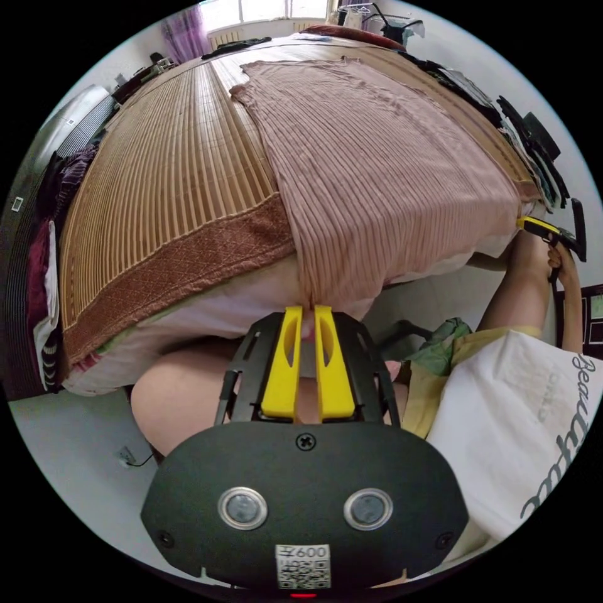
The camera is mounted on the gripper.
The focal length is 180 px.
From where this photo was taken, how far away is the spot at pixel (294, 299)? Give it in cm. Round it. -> 22
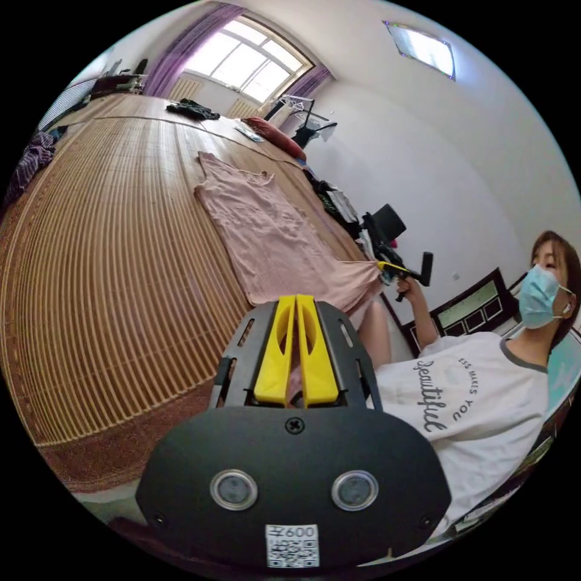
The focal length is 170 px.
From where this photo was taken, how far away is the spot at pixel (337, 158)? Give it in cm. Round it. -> 310
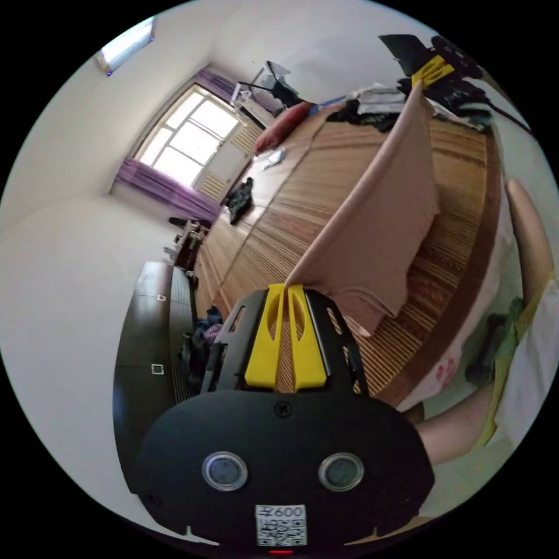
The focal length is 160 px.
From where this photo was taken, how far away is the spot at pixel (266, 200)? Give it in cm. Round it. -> 114
